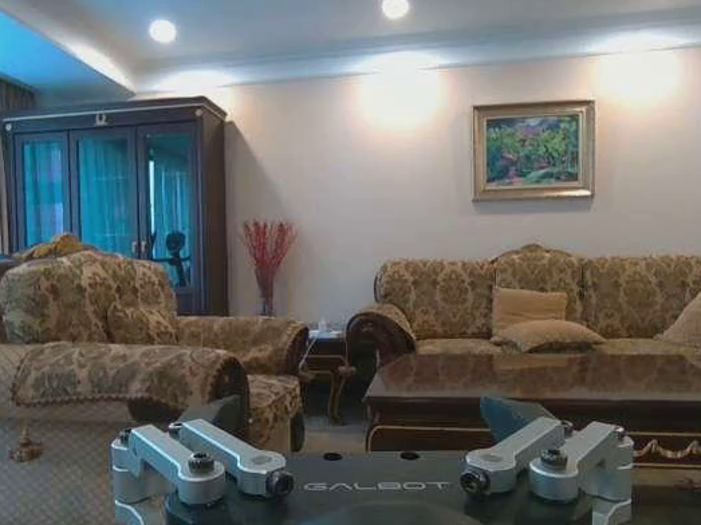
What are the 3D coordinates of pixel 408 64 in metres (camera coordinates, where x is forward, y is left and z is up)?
(3.855, -0.410, 1.406)

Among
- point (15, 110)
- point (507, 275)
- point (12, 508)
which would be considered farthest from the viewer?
point (15, 110)

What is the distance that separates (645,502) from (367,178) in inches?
102.87

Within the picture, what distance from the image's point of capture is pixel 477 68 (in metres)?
3.79

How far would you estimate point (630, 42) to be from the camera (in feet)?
11.97

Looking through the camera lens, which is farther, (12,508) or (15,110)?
(15,110)

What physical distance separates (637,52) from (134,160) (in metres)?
3.48

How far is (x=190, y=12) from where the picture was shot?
3396mm

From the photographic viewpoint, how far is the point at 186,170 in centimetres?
365.0

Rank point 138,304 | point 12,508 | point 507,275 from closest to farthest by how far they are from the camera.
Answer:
point 12,508 < point 138,304 < point 507,275

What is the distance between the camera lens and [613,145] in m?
3.66

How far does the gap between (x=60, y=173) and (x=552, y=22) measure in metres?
3.60

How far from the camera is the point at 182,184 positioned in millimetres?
3673

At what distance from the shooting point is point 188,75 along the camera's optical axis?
13.381 ft

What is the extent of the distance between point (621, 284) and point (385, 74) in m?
2.13

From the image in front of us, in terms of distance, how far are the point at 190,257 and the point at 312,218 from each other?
3.016ft

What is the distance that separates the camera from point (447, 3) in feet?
11.17

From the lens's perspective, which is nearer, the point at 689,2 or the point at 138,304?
the point at 138,304

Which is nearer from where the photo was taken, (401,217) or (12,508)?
(12,508)

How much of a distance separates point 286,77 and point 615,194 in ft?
8.09

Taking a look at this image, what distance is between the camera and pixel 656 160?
3616mm

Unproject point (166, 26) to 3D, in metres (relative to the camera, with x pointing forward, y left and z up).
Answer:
(3.544, 1.221, 1.572)

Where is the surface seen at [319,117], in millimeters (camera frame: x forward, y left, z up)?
(3939, 226, 1064)
